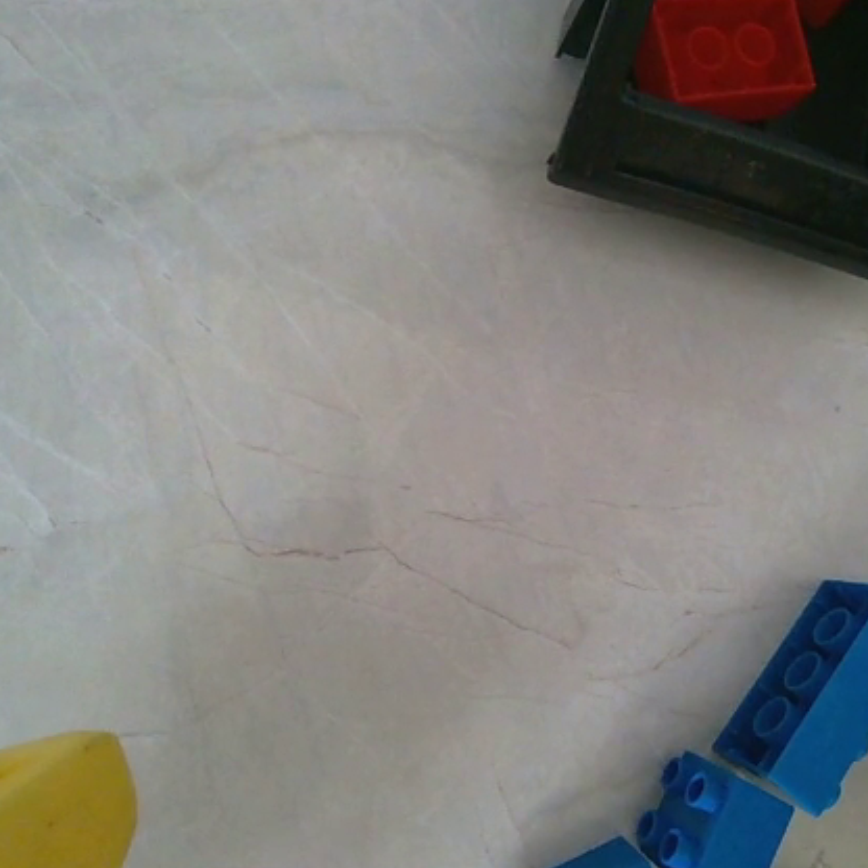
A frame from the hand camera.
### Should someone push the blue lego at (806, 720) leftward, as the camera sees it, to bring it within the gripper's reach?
Yes.

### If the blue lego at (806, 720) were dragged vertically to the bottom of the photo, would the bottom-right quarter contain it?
Yes.

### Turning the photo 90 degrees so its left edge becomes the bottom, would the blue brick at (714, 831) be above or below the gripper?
Above.

